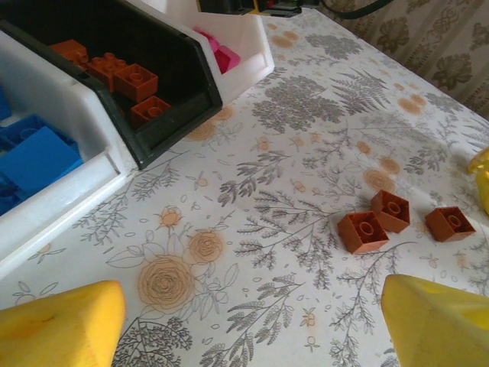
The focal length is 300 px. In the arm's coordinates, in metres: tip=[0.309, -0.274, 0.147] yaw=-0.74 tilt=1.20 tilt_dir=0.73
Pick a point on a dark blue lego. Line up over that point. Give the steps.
Dark blue lego: at (40, 160)
Where the gripper would land: below the picture
Offset right in the picture ≈ -0.122 m
Offset up in the picture ≈ 0.101 m
Picture right, in the arm's axes = (cos(yaw), sin(yaw)) = (cos(-0.74), sin(-0.74)) = (0.738, -0.674)
Picture up, in the arm's axes = (-sin(yaw), cos(yaw)) = (0.674, 0.738)
Move = offset right * picture right + offset up * picture up = -0.122 * (0.738, -0.674) + 0.101 * (0.674, 0.738) = (-0.022, 0.157) m
Target = tip + move = (0.309, -0.274) + (-0.022, 0.157) = (0.287, -0.117) m
Length of the move = sqrt((-0.022)^2 + 0.157^2) = 0.159 m
Lined up before the move (within 0.02 m)? 0.159 >= 0.02, so no
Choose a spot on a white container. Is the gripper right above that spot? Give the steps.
White container: at (36, 87)
Where the gripper would land: below the picture
Offset right in the picture ≈ -0.150 m
Offset up in the picture ≈ 0.165 m
Picture right, in the arm's axes = (cos(yaw), sin(yaw)) = (cos(-0.74), sin(-0.74)) = (0.738, -0.674)
Picture up, in the arm's axes = (-sin(yaw), cos(yaw)) = (0.674, 0.738)
Move = offset right * picture right + offset up * picture up = -0.150 * (0.738, -0.674) + 0.165 * (0.674, 0.738) = (0.001, 0.223) m
Target = tip + move = (0.309, -0.274) + (0.001, 0.223) = (0.310, -0.051) m
Length of the move = sqrt(0.001^2 + 0.223^2) = 0.223 m
Lined up (within 0.02 m)? 0.223 >= 0.02, so no
